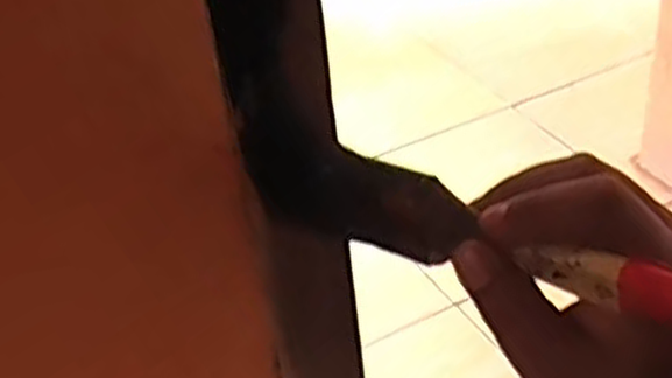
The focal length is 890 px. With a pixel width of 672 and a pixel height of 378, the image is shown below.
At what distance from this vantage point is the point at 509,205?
29.9 cm

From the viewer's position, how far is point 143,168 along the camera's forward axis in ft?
1.04

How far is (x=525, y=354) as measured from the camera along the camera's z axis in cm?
30.6

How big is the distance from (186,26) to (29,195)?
0.243ft

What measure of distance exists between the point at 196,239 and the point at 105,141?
2.28 inches

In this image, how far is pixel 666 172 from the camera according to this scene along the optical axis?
1424 millimetres

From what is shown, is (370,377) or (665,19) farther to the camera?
(665,19)

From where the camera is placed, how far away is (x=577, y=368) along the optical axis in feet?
1.00

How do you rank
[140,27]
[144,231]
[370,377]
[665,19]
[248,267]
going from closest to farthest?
[140,27] < [144,231] < [248,267] < [370,377] < [665,19]

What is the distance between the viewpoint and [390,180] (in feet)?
1.08

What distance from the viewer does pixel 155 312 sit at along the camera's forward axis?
34.8 cm

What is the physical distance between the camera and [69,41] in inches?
11.05

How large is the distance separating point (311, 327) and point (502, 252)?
12.2 cm

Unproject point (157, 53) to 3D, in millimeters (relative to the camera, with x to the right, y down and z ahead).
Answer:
(-58, -44, 298)

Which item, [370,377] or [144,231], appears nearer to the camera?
[144,231]

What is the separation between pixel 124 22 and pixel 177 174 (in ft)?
0.20

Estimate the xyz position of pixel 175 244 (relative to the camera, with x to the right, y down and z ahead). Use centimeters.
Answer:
(-5.9, 2.1, 33.9)

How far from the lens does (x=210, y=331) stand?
0.37 m

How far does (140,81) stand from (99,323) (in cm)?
9.5

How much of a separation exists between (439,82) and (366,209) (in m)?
1.53

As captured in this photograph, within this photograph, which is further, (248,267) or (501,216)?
(248,267)

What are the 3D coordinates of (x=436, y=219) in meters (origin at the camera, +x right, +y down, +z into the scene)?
(0.037, 0.011, 0.324)

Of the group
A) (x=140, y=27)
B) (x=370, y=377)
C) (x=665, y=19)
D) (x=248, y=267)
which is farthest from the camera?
(x=665, y=19)
